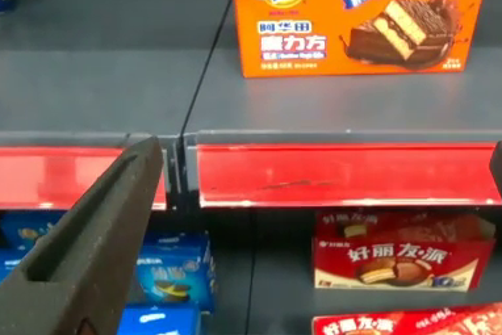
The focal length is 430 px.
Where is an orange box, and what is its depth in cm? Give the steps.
Location: (358, 0)
Endpoints: (235, 3), (480, 3)
Size in pixels = 480 - 235 = 245 px
Actual size ≈ 18.8 cm
Depth = focal length × actual size / size in pixels = 430 × 18.8 / 245 = 33.0 cm
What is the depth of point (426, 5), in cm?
32.6
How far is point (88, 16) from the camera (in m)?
0.454
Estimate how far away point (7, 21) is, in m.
0.437
